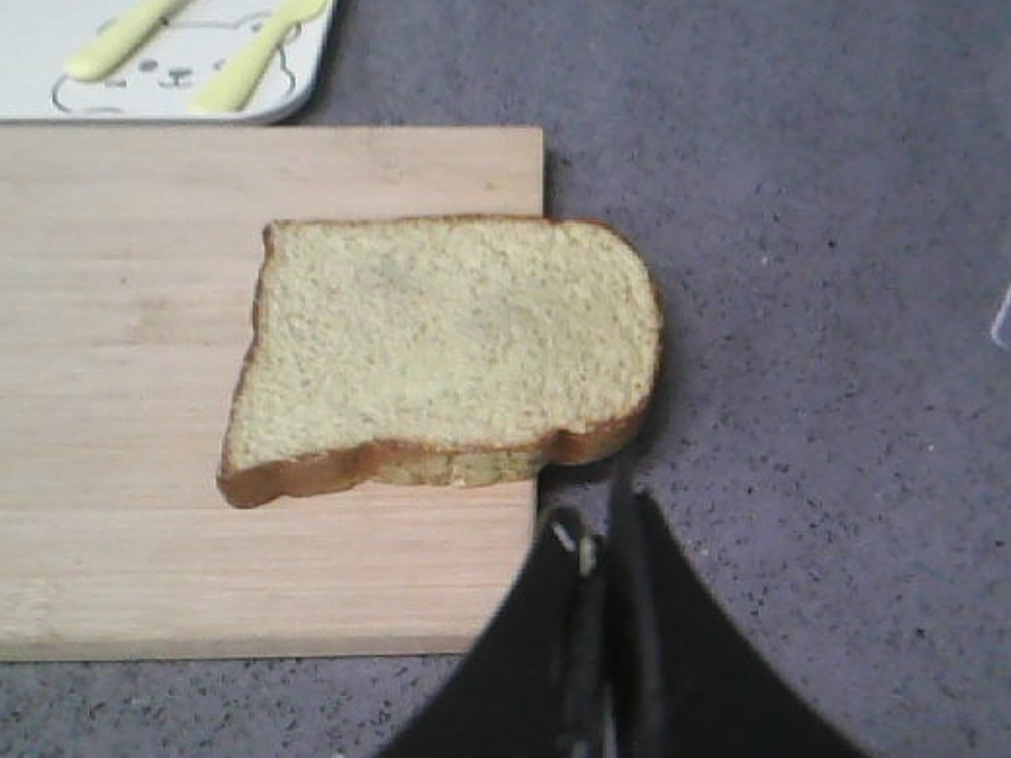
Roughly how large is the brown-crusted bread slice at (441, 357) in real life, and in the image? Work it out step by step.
True size ≈ 13.9 cm
Opposite edges: (243, 365), (659, 349)
Apparent size = sqrt((659 - 243)^2 + (365 - 349)^2) = 416 px
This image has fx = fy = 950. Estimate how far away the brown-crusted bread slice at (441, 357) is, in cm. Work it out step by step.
Distance = focal length * true size / apparent size = 950 * 13.9 / 416 = 31.7 cm
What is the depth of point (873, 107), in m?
0.476
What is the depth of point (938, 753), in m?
0.271
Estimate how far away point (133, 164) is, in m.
0.410
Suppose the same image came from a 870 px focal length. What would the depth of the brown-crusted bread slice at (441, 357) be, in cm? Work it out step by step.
Distance = focal length * true size / apparent size = 870 * 13.9 / 416 = 29.1 cm
